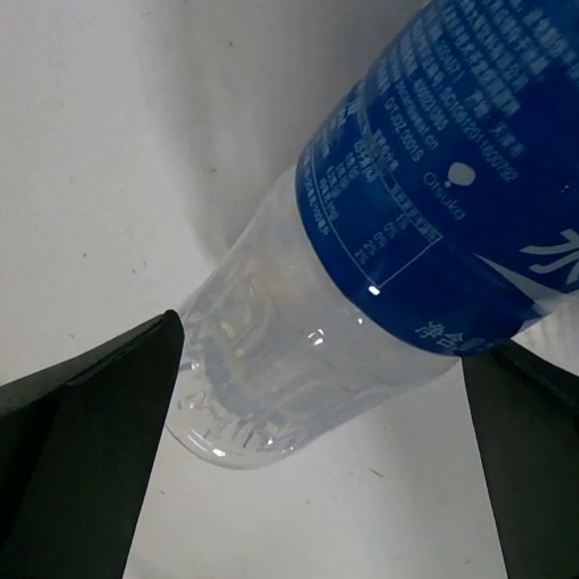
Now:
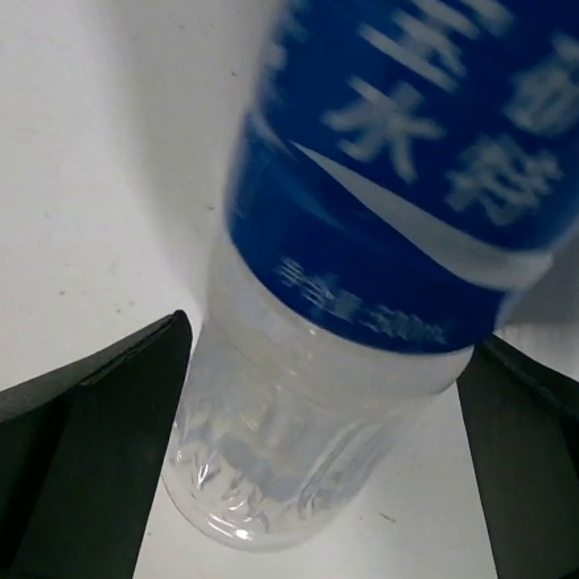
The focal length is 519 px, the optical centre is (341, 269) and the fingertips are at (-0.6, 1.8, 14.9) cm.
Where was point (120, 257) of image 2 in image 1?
[137, 220]
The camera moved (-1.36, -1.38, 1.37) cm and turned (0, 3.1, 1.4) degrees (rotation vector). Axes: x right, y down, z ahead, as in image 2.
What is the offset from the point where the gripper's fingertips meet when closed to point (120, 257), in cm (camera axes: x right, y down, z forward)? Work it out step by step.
In image 1: (137, 220)
Lens distortion: small
Without the rotation = (137, 220) rotated by (0, -3.1, -1.4) degrees = (103, 224)
Parallax in y = 224 - 257 = -33 px
Pixels from centre = 224 - 269 = -45 px
Depth = (focal length × move down - pixels from centre × move ahead) / parallax = (519 × (-1.38) - (-45) × 1.37) / (-33) = (-716.22 - (-61.65)) / (-33) = -654.57 / (-33) = 19.8 cm
Right of the camera = (x - centre x) × depth / focal length = (120 - 341) × 19.8 / 519 = -8.4 cm
Down from the camera = (y - centre y) × depth / focal length = (257 - 269) × 19.8 / 519 = -0.5 cm
From the fingertips = (right, down, depth) - fingertips = (-8.4, -0.5, 19.8) - (-0.6, 1.8, 14.9) = (-7.8, -2.3, 4.9) cm
Between the fingers? no
